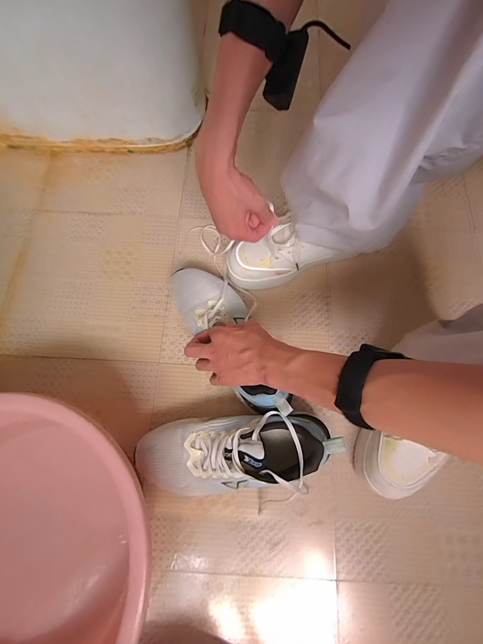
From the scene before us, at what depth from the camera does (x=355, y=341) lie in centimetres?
49.8

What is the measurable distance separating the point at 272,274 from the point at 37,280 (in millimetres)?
435

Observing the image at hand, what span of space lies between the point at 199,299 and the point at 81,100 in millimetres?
425

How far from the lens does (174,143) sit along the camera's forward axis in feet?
1.952

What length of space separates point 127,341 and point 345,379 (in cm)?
38.9

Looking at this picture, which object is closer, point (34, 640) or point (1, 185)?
point (34, 640)

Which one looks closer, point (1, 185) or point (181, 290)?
point (181, 290)

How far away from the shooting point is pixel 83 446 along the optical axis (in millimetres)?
412

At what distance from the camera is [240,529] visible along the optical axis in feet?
1.374

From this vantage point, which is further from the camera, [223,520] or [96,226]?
[96,226]

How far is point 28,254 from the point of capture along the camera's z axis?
532 mm

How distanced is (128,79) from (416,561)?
0.904 m

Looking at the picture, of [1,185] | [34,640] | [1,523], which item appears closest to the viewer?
[34,640]

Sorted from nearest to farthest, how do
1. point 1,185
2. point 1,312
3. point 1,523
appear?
point 1,523 < point 1,312 < point 1,185

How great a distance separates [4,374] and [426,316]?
2.451 ft

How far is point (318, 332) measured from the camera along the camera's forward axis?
504 millimetres

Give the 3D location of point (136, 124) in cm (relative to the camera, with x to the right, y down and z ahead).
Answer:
(-20.8, -39.0, 55.1)

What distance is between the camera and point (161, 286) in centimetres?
52.3

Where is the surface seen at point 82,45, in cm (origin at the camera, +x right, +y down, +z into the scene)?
(-24.7, -43.2, 43.4)

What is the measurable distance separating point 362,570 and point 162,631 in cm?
29.5

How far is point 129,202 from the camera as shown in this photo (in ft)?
1.876

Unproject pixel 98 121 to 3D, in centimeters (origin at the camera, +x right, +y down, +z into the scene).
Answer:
(-27.8, -38.8, 54.0)

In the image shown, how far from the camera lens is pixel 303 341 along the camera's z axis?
502 millimetres
